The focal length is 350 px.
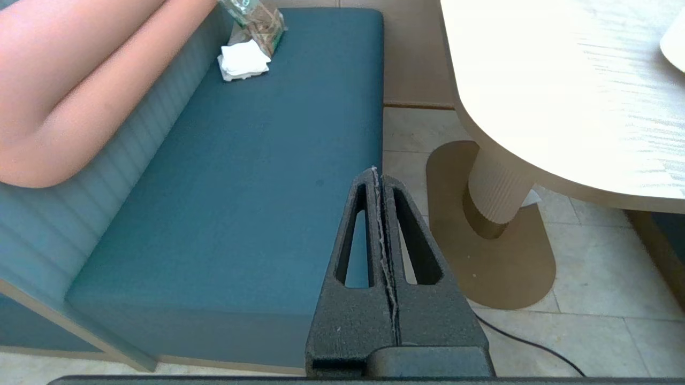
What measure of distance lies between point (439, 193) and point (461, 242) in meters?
0.213

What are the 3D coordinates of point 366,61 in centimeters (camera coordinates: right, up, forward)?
(6.9, 39.9, 103.2)

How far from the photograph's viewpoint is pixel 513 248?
1.122m

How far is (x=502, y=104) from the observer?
16.28 inches

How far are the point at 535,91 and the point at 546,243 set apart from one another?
866 millimetres

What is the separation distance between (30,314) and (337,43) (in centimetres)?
100.6

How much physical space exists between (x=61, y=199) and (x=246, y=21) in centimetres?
69.1

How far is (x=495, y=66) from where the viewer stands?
1.534 feet

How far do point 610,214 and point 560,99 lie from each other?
1074 mm

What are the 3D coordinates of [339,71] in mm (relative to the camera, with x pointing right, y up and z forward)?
(-11, 355, 997)

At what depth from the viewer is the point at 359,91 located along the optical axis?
0.932m

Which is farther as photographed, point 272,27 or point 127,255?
point 272,27

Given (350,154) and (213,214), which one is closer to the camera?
(213,214)

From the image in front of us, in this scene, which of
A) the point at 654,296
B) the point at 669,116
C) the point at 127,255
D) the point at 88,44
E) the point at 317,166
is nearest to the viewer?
the point at 669,116

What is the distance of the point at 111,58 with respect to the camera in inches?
22.67

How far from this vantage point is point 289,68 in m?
1.011

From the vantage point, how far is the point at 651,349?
940 mm

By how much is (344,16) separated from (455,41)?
2.775 feet

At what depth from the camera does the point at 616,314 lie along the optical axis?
1.002 meters

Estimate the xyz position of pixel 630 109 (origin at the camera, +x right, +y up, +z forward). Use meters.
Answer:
(0.340, 0.103, 0.409)

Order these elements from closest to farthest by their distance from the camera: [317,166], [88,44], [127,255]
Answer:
1. [88,44]
2. [127,255]
3. [317,166]

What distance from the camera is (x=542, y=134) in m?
0.377

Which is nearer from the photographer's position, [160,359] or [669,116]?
[669,116]
